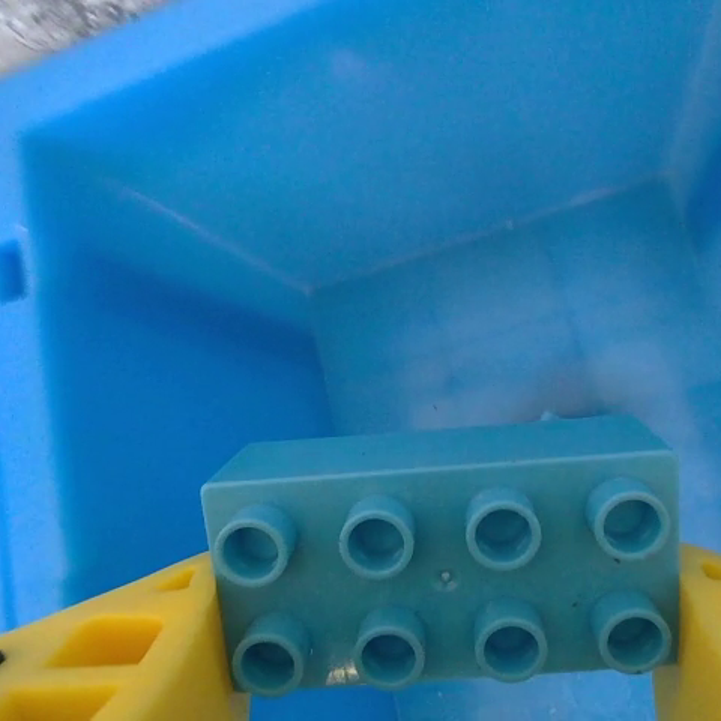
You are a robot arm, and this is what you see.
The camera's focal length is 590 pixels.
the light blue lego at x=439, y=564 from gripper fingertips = 1.9 cm.
